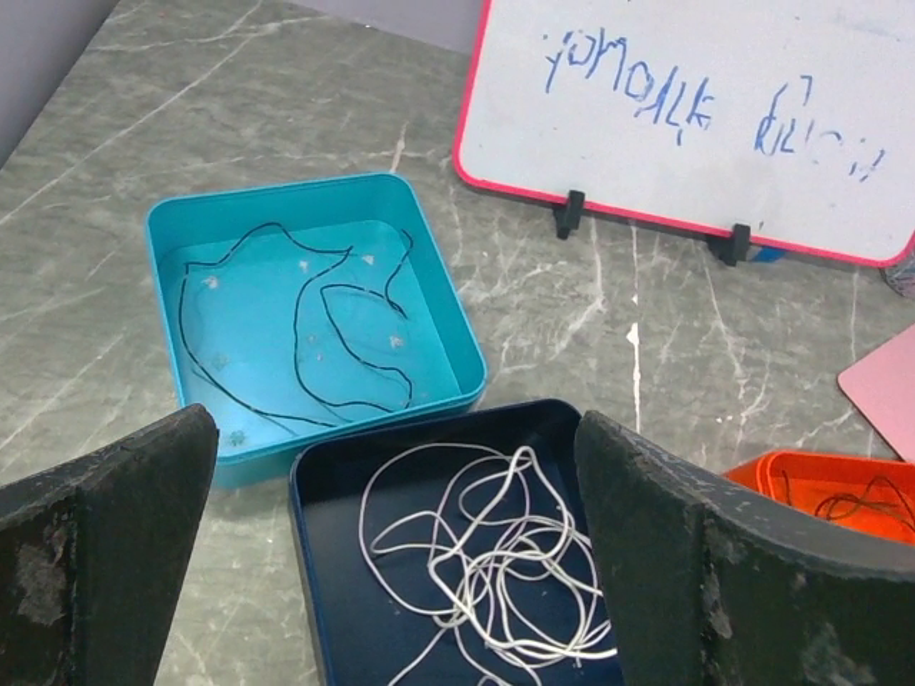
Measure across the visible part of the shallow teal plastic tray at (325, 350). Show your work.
Physical span ≈ 19.3 cm
Opposite edges: (171, 356), (441, 260)
Span in the image = √((441 - 171)² + (356 - 260)²) = 287 px
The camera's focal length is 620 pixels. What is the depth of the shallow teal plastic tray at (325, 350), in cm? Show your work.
Depth = focal length × physical span / span in the image = 620 × 19.3 / 287 = 41.7 cm
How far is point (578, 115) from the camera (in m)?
0.491
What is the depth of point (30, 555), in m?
0.078
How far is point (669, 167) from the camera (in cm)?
51.0
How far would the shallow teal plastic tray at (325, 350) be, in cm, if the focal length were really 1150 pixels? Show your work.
Depth = focal length × physical span / span in the image = 1150 × 19.3 / 287 = 77.3 cm
